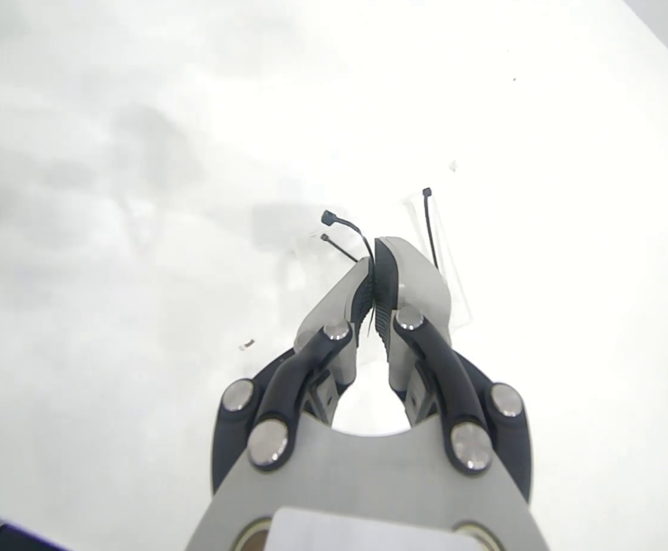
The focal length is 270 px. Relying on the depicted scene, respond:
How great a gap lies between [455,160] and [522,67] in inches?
3.42

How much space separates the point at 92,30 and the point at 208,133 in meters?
0.09

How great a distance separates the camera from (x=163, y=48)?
0.18 meters

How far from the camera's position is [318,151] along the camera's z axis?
191mm

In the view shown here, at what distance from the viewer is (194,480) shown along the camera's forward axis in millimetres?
237

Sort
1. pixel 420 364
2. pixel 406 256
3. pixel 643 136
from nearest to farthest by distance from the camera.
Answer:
pixel 420 364 < pixel 406 256 < pixel 643 136

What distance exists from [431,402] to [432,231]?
15.2 centimetres

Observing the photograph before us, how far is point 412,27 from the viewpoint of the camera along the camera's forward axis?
173mm

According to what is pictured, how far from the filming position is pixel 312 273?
0.678 feet

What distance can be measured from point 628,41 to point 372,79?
0.677 feet

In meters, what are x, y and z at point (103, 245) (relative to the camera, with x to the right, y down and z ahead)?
(-0.155, -0.023, 0.208)

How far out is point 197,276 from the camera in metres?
0.21

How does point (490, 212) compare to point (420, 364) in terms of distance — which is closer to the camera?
point (420, 364)

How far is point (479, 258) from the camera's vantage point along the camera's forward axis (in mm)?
199

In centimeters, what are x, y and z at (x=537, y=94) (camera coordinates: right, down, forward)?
(15.7, -14.1, 17.4)

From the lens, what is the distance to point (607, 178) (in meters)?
0.18

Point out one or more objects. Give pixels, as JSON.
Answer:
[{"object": "zip tie", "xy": [328, 218]}]

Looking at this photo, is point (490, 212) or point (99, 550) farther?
point (99, 550)
